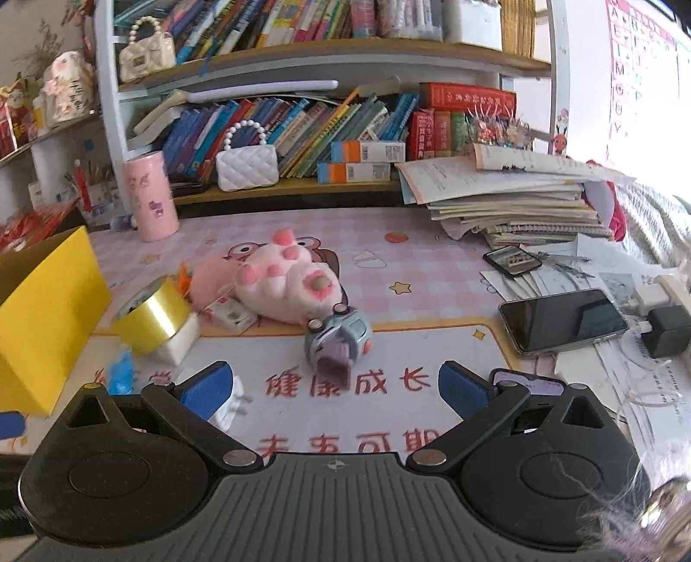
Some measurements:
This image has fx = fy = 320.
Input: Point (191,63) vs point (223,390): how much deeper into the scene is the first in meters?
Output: 0.365
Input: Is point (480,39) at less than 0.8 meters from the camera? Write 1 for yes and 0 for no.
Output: 1
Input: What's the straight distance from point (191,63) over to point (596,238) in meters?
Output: 0.800
